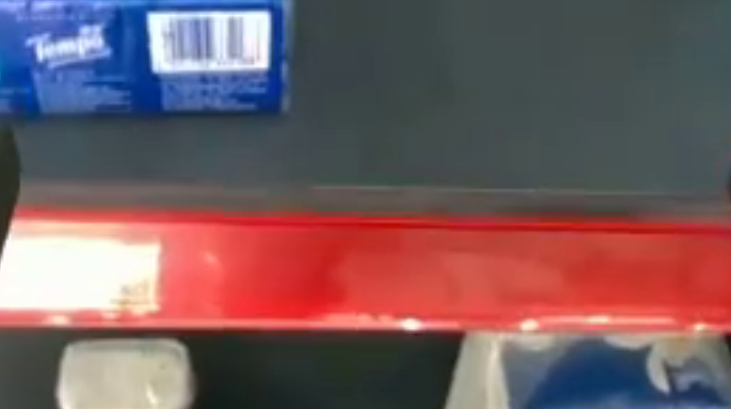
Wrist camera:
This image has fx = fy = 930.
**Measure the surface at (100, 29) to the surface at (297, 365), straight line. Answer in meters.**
0.504

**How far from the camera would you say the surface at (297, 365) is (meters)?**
0.764

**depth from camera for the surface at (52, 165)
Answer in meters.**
0.308

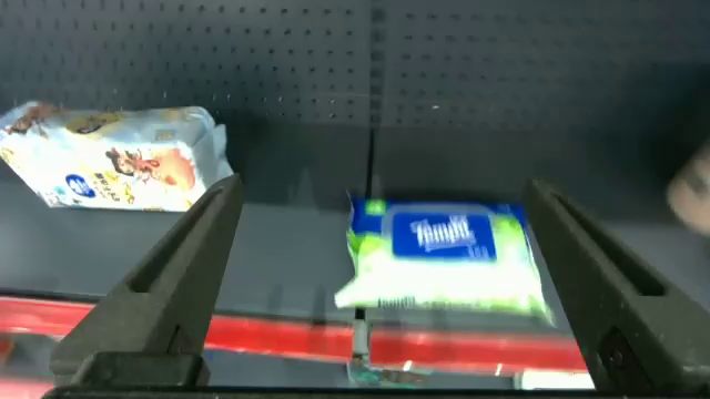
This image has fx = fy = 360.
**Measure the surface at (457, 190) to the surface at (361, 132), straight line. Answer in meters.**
0.164

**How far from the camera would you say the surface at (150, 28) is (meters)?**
0.466

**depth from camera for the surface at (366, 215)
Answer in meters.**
0.394

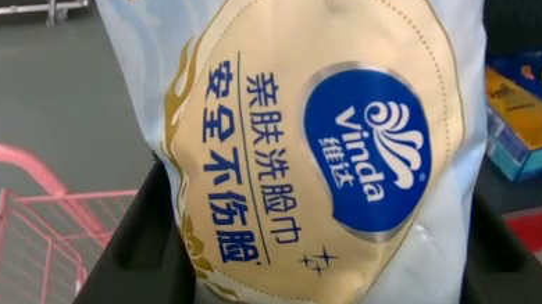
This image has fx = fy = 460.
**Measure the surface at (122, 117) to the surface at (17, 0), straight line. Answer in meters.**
0.953

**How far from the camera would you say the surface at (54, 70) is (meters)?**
2.127

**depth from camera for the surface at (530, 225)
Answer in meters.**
0.433

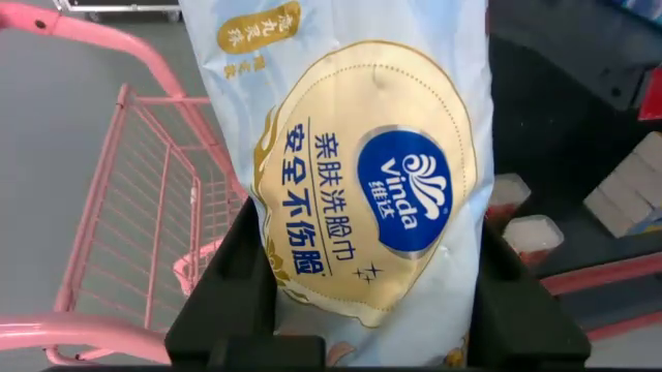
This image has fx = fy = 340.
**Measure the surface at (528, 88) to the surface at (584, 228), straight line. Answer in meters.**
0.320

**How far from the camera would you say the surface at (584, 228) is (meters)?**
0.708

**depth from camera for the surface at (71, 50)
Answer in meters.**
1.906

